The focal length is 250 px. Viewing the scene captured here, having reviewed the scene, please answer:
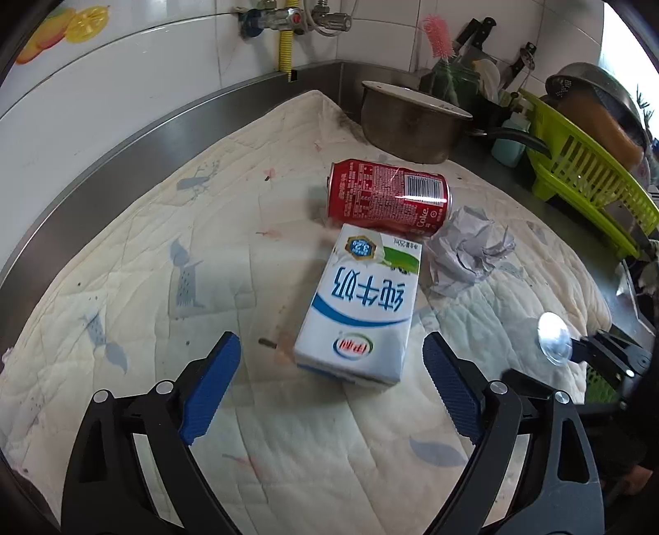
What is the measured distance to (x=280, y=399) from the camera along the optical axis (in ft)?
0.505

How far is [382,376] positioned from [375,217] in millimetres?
132

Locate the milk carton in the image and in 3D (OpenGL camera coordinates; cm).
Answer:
[363, 305], at (1.9, -2.4, -15.3)

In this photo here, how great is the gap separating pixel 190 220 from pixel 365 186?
186mm

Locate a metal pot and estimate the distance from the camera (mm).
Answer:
(412, 119), 297 mm

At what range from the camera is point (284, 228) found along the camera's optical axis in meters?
0.248

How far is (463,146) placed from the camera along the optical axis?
439 mm

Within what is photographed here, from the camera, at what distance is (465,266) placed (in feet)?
0.619

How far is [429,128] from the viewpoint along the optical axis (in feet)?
0.987

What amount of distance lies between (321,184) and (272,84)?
17.1 cm

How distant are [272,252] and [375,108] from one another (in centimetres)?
26.0

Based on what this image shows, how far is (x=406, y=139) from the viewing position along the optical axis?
32.4 cm

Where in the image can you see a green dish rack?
(589, 181)

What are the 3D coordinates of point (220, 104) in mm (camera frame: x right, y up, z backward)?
(-126, 185, -227)

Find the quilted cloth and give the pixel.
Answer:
[165,255]

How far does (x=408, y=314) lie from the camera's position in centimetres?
14.9

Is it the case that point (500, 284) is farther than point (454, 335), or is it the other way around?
point (500, 284)

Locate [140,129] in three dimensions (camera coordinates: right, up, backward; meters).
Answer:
(-0.190, 0.136, -0.170)

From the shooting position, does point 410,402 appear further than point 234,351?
Yes

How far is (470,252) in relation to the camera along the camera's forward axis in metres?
0.192

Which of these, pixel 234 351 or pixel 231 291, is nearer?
pixel 234 351

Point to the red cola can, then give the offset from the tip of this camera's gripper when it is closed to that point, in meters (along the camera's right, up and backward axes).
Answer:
(387, 198), offset (0.047, 0.091, -0.072)
